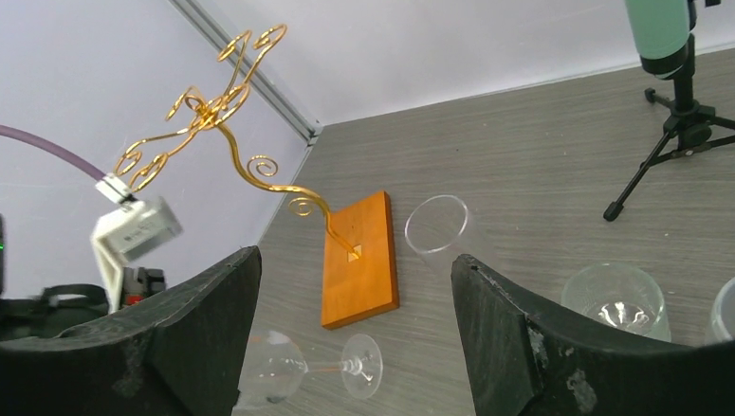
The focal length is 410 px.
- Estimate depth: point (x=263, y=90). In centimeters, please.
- 93.3cm.
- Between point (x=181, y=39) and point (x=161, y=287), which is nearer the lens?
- Point (x=161, y=287).
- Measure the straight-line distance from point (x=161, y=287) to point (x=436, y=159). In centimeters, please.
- 49.5cm.
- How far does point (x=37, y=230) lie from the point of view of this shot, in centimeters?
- 62.5cm.
